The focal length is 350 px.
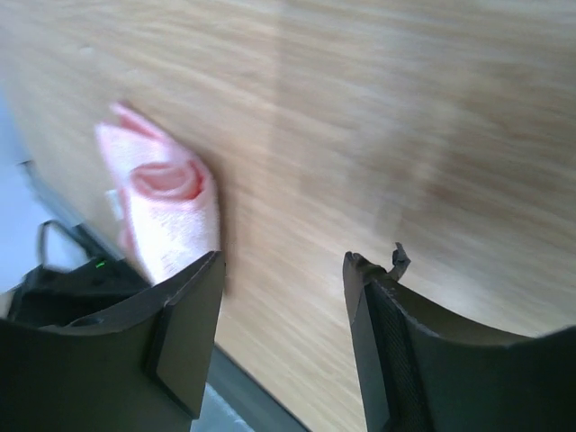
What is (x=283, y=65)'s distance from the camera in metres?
0.149

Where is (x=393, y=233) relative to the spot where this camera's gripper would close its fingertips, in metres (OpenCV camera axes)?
(0.048, -0.010, 0.002)

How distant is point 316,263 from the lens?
0.196 meters

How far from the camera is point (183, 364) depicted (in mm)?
91

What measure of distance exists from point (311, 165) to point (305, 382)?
0.189 m

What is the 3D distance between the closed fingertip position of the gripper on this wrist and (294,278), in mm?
71

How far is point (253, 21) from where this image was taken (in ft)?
0.487

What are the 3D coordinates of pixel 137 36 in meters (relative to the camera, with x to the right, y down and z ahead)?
(-0.092, -0.108, 0.210)

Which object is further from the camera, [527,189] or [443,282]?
[443,282]

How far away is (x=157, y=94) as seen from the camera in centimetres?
22.5

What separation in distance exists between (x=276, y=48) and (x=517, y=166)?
0.332 feet

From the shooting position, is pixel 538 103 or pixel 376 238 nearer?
pixel 538 103

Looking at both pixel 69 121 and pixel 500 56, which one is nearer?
pixel 500 56

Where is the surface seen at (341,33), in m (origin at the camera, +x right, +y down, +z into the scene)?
(0.019, -0.065, 0.125)

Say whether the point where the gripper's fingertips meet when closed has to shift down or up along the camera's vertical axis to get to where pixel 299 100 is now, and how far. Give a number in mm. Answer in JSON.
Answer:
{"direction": "up", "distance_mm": 68}

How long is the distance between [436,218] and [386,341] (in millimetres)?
65

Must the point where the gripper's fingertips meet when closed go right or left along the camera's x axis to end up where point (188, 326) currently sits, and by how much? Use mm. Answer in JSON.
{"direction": "left", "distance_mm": 25}

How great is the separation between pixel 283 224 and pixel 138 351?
139mm

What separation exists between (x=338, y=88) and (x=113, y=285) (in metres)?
0.234

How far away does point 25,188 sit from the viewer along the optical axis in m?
0.651

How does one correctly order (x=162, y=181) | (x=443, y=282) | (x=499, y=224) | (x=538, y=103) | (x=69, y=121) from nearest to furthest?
(x=538, y=103), (x=499, y=224), (x=443, y=282), (x=162, y=181), (x=69, y=121)

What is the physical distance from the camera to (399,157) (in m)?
0.133

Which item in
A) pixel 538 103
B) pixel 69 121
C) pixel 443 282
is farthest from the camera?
pixel 69 121

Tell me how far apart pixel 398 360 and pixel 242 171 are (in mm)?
146

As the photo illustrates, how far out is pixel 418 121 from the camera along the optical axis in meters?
0.122

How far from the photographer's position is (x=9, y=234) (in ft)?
2.178

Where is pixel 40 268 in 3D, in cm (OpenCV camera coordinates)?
(-18.1, 3.9, 25.4)
